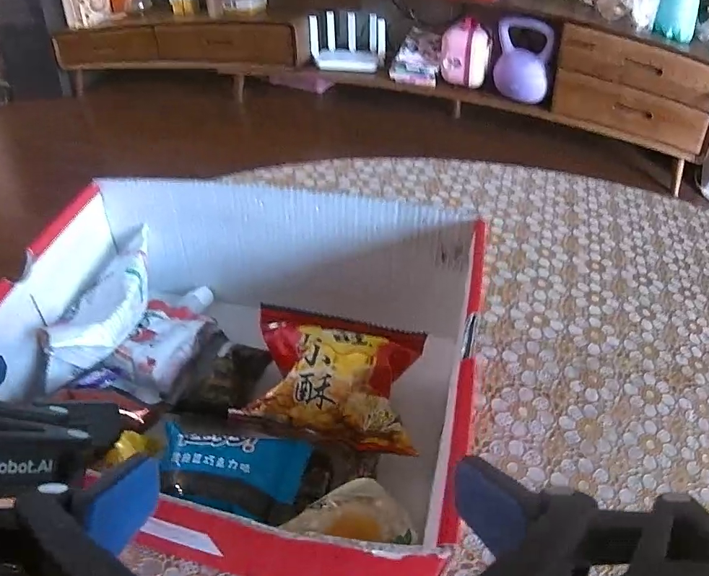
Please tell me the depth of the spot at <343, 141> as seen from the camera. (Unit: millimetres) Approx. 1673 mm
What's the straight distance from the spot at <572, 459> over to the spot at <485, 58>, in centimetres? Approx. 148.2 cm
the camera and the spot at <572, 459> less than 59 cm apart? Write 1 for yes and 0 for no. 1
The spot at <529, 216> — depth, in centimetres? Approx. 51.5 cm
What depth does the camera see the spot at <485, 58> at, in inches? Approx. 59.9 in
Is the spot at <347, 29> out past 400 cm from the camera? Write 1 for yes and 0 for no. 0
